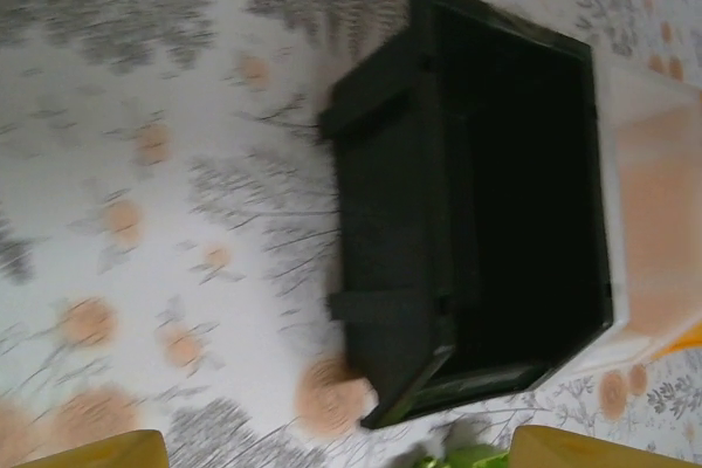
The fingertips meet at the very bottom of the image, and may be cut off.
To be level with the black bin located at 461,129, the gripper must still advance 22.0 centimetres.
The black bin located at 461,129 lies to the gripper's right.
